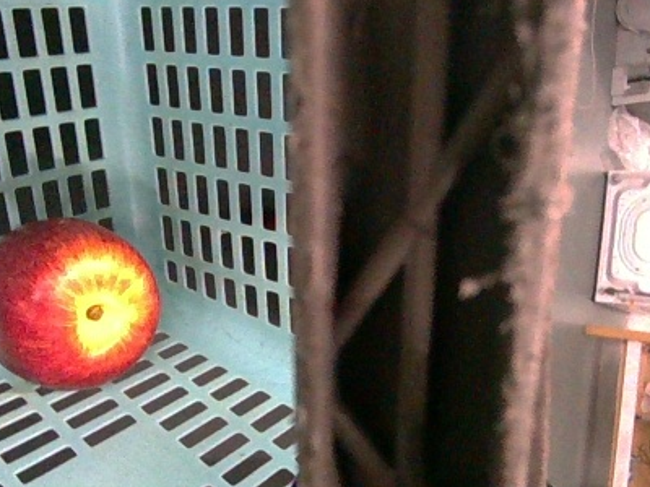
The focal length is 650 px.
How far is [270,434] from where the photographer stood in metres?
0.280

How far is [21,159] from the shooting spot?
305 millimetres

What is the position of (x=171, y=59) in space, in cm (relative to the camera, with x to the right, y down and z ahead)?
(-7.2, -8.7, 30.8)

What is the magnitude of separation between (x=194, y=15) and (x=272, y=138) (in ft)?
0.220

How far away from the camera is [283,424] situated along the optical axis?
28.6cm

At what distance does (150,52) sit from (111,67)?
2.3 centimetres

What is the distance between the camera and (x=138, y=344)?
0.963ft

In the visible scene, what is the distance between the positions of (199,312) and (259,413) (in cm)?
7.3

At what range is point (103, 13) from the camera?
1.024 ft

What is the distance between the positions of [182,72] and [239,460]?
0.581 feet

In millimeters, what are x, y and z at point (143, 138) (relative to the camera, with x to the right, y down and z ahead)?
(-92, -53, 332)

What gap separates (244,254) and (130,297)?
57 mm

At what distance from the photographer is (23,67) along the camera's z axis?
0.297 metres

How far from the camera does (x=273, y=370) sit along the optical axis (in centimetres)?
31.5

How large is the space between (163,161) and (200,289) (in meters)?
0.068

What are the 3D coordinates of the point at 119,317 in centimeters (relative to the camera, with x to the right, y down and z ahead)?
(-8.9, 3.2, 28.3)

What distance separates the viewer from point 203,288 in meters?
0.337

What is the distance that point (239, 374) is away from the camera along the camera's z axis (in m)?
0.313
